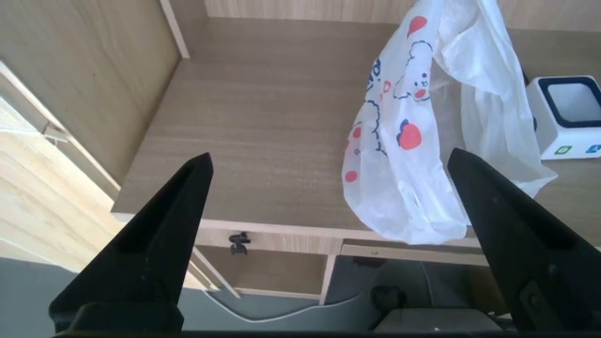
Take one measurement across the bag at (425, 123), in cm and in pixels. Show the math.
Actual size ≈ 25.3 cm
Edges: (345, 150), (524, 91)
Apparent size = √((524 - 345)² + (150 - 91)²) = 188 px
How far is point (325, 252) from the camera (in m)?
0.533
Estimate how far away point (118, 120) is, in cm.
46.4
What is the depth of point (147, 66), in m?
0.513
